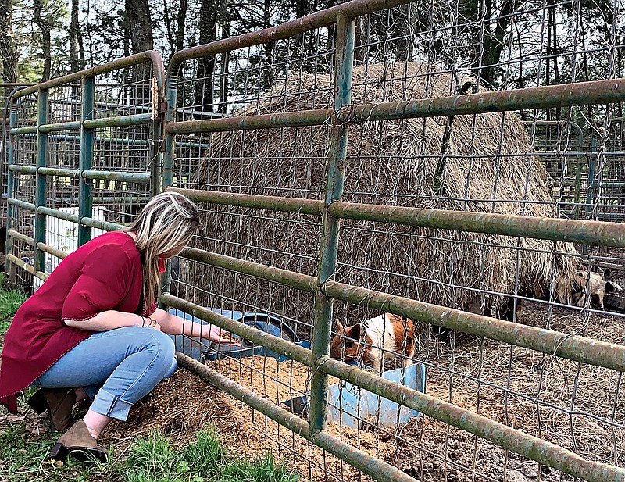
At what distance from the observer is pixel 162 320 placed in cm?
387

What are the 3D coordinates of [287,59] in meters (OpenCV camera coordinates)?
(-0.12, -0.90, 3.23)

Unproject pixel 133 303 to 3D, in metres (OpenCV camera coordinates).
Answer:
(-0.98, 0.34, 3.56)

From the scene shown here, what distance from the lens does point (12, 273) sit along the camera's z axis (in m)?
7.83

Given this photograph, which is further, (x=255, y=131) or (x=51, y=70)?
(x=51, y=70)

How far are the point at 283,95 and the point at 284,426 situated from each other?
67.6 inches

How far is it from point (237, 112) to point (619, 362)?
525cm

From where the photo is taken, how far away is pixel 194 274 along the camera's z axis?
6.23 metres

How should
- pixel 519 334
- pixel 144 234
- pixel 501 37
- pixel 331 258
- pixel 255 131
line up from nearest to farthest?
pixel 519 334
pixel 331 258
pixel 144 234
pixel 255 131
pixel 501 37

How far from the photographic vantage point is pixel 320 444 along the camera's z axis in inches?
113

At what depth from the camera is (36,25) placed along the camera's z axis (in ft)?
58.1

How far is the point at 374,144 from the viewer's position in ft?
19.1

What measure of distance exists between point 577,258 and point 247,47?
219 inches

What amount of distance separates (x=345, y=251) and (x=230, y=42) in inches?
108

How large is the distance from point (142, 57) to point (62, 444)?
2.57m

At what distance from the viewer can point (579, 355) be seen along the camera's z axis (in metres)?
1.90

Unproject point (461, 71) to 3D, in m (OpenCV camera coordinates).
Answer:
(0.53, -0.60, 2.30)

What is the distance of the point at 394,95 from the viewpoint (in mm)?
5602

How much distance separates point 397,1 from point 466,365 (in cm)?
386

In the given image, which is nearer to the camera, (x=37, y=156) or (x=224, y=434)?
(x=224, y=434)

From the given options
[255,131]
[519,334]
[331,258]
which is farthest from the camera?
[255,131]

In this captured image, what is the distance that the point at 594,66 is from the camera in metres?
3.54

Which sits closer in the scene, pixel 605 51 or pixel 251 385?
pixel 605 51
